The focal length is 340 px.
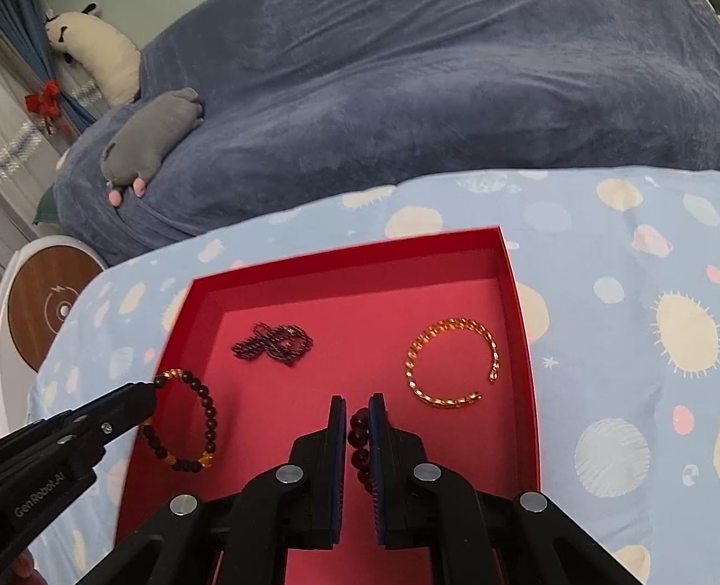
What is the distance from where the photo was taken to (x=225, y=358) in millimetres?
263

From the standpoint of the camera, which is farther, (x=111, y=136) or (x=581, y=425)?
(x=111, y=136)

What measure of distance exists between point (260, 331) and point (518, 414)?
7.55 inches

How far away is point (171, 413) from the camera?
0.218 meters

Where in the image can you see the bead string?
[273,342]

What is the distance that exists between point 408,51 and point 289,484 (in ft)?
3.307

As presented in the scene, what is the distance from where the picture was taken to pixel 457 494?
0.201 ft

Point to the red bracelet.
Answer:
(359, 438)

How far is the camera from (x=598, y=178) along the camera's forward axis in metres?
0.258

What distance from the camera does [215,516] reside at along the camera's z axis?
2.36 inches

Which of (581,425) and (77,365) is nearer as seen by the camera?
(581,425)

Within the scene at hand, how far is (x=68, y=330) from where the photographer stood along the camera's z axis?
1.438 feet

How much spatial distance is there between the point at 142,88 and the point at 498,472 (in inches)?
69.30

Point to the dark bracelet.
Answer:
(188, 421)

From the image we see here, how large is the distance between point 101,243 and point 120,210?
175 mm

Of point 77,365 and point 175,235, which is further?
point 175,235

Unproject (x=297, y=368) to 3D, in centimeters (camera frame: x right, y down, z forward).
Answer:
(-4.5, 5.3, 23.5)

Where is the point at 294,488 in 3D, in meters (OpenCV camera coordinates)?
(-0.014, 0.042, 0.065)

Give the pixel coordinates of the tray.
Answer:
(356,253)

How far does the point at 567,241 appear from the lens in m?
0.229

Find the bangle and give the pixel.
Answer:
(453,363)

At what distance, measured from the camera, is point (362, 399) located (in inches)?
8.06
